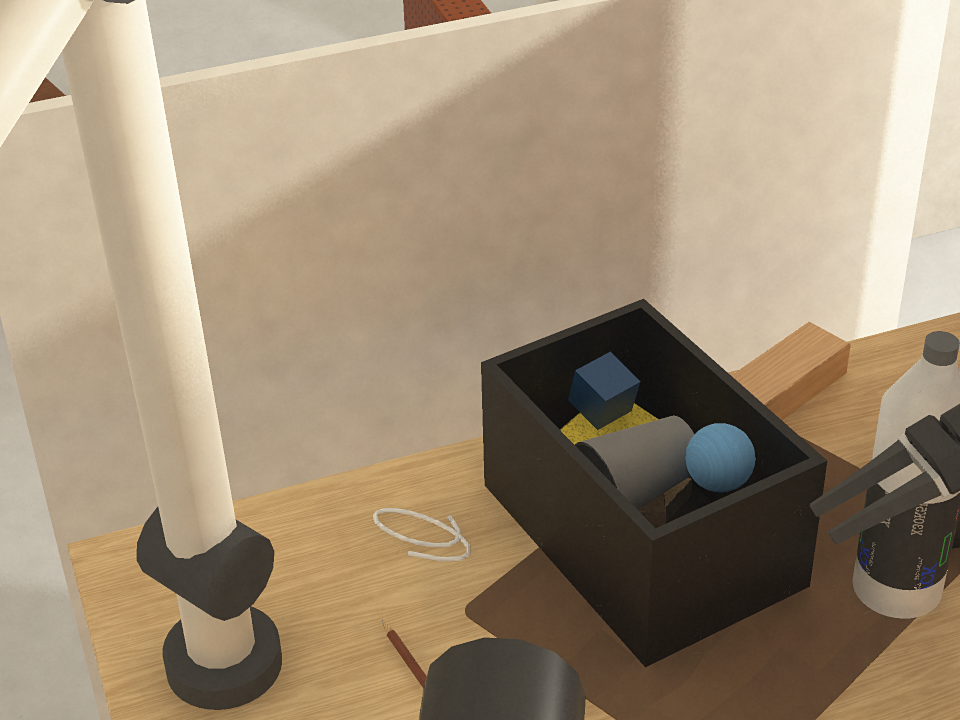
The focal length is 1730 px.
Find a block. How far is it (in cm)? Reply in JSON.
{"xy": [795, 369], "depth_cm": 192.6}
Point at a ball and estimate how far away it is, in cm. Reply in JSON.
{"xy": [720, 457], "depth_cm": 164.0}
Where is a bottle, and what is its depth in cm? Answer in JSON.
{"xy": [924, 532], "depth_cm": 162.1}
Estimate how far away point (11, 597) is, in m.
2.949
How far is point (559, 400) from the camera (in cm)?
182.8
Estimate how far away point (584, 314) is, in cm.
210.3
